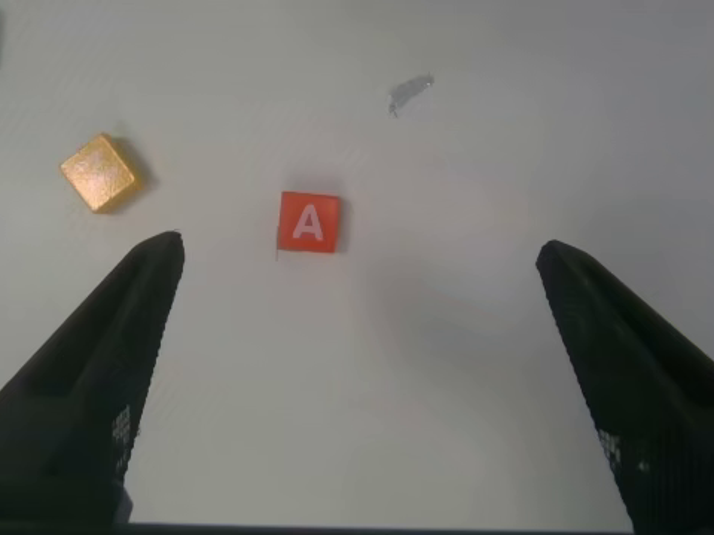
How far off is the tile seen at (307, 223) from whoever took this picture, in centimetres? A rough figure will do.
Around 25 cm.

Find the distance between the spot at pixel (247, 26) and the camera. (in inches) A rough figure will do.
10 in from the camera.

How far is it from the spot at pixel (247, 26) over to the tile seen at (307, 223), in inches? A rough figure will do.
Looks like 4 in.

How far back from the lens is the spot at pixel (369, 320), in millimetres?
Approximately 268 mm.

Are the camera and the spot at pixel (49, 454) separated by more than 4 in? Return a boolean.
false

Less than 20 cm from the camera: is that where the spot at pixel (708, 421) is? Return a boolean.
true

